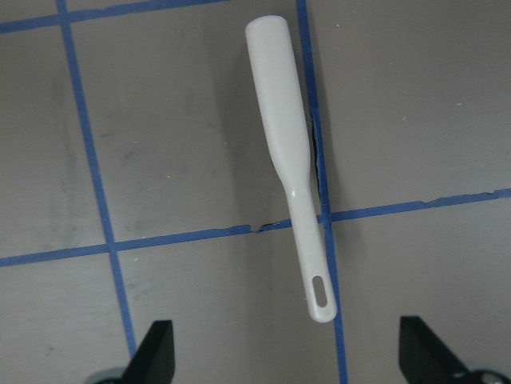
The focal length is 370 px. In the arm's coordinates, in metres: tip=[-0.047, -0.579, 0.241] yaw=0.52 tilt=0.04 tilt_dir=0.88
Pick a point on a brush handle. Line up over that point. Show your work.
Brush handle: pixel (268, 39)
Spot straight below the gripper: (262, 226)
Error right in the picture ≈ 0.008 m
Error up in the picture ≈ 0.176 m
Picture right, in the arm's axes = (cos(yaw), sin(yaw)) = (cos(0.52), sin(0.52)) = (0.868, 0.497)
Picture up, in the arm's axes = (-sin(yaw), cos(yaw)) = (-0.497, 0.868)
Move = error right × picture right + error up × picture up = 0.008 × (0.868, 0.497) + 0.176 × (-0.497, 0.868) = (-0.081, 0.157) m
Target = tip + move = (-0.047, -0.579) + (-0.081, 0.157) = (-0.128, -0.422) m
Length of the move = √((-0.081)² + 0.157²) = 0.177 m
Already lined up (within 0.02 m)? 0.177 ≥ 0.02, so no
